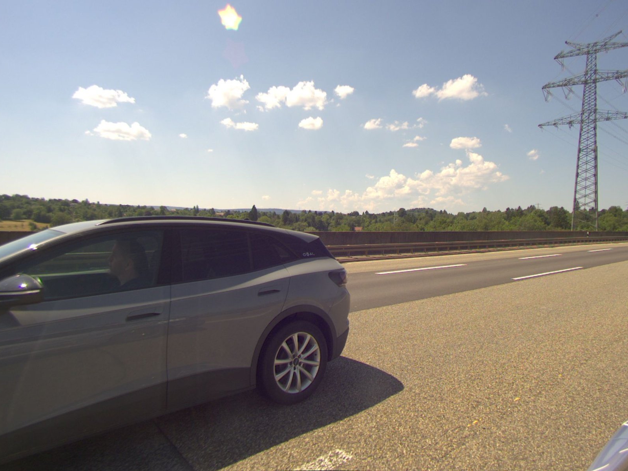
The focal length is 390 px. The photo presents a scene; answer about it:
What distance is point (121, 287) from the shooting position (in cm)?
408

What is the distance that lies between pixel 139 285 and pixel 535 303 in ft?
25.1

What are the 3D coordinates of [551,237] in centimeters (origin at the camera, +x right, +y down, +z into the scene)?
(2196, 15, 3551)

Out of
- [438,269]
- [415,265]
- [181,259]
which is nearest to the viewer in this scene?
[181,259]

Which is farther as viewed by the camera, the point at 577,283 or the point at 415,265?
the point at 415,265

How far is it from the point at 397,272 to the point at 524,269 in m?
5.06

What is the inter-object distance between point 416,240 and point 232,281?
70.5 ft

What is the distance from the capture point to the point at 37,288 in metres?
2.44

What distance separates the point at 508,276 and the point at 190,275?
1188 centimetres

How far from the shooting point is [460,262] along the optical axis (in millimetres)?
17839

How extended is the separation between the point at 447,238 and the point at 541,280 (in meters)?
15.6

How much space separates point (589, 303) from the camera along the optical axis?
8.06 meters

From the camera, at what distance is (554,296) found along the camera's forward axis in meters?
8.80

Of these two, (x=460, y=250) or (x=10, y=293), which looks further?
(x=460, y=250)

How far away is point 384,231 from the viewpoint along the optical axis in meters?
22.9

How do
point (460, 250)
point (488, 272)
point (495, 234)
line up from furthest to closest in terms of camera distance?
point (495, 234) > point (460, 250) > point (488, 272)

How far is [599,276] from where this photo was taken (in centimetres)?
1263

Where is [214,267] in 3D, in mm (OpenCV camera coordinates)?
(-792, 249, 3132)

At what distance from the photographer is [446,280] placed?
1175cm

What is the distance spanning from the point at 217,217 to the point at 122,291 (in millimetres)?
1242

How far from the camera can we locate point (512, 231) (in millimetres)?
33344

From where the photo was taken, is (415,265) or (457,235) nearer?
(415,265)

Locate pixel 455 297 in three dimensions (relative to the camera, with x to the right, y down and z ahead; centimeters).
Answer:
(322, 136, 883)
